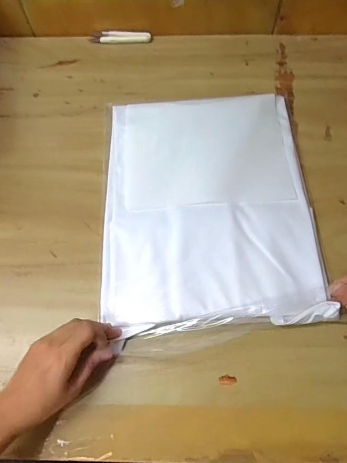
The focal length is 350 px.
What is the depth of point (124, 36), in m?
0.577
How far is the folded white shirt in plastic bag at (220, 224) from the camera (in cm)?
44.5
